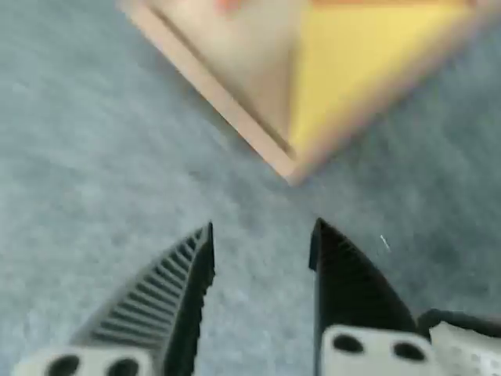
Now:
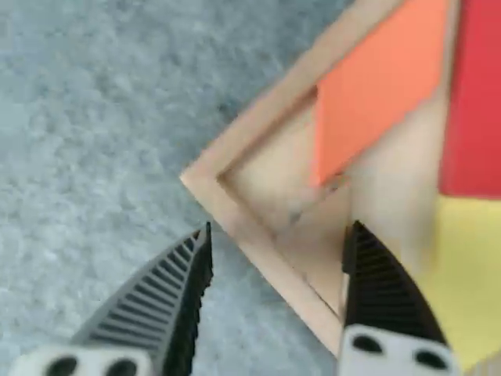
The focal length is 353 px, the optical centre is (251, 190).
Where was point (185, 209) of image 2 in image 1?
[121, 35]
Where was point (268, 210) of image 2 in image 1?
[181, 26]
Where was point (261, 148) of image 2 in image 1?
out of view
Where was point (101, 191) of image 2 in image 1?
[56, 27]
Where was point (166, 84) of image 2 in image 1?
out of view
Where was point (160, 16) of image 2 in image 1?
out of view
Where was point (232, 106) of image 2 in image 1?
out of view
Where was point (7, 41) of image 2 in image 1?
out of view
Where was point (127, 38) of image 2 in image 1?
out of view
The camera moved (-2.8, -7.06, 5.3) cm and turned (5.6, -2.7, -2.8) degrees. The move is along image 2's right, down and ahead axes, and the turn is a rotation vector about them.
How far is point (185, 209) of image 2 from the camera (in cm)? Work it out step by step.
Same point in image 1: (121, 35)
Lens distortion: small
With the camera's turn undone = (121, 35) rotated by (-5.6, 2.7, 2.8) degrees = (150, 71)
Parallax in y = 71 - 209 = -138 px
Pixels from centre = 71 - 190 = -119 px
Depth = (focal length * move down - pixels from centre * move ahead) / parallax = (353 * (-7.06) - (-119) * 5.3) / (-138) = (-2492.18 - (-630.7)) / (-138) = -1861.48 / (-138) = 13.5 cm
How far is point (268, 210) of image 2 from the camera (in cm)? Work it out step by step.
Same point in image 1: (181, 26)
Lens distortion: small
With the camera's turn undone = (181, 26) rotated by (-5.6, 2.7, 2.8) degrees = (207, 65)
Parallax in y = 65 - 210 = -145 px
Pixels from centre = 65 - 190 = -125 px
Depth = (focal length * move down - pixels from centre * move ahead) / parallax = (353 * (-7.06) - (-125) * 5.3) / (-145) = (-2492.18 - (-662.5)) / (-145) = -1829.68 / (-145) = 12.6 cm
